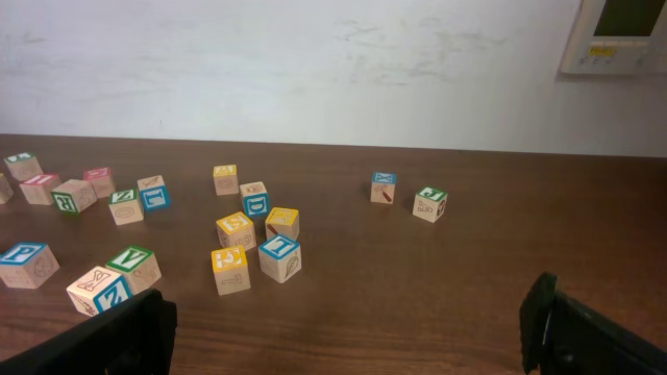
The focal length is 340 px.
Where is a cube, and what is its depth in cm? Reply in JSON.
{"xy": [227, 258], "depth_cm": 31.3}
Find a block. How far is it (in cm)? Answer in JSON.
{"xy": [28, 264], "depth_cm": 30.9}
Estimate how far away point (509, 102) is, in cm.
57.2
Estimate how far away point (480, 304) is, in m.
0.31
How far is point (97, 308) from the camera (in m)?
0.28
